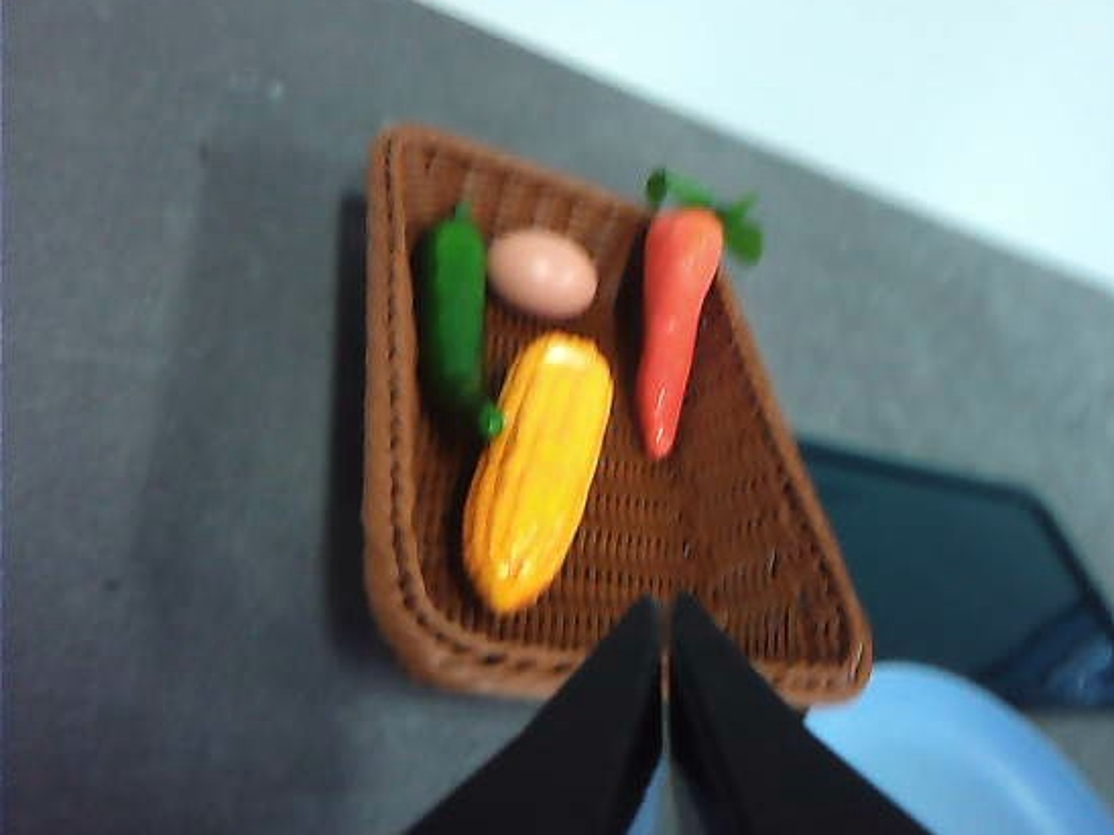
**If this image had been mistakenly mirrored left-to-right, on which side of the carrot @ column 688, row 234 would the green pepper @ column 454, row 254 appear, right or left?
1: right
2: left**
1: right

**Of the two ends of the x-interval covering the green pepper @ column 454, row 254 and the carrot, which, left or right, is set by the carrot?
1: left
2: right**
2: right

